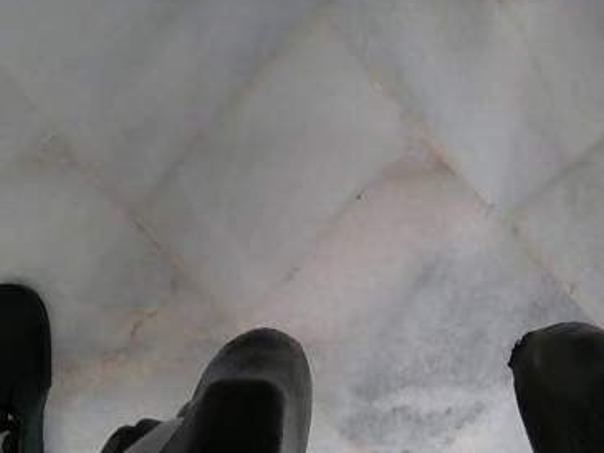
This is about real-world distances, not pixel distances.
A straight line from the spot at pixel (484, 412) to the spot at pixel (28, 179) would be 498 mm long.
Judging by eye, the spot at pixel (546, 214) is 667 mm from the camera.
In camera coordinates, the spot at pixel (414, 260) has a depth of 655 mm.
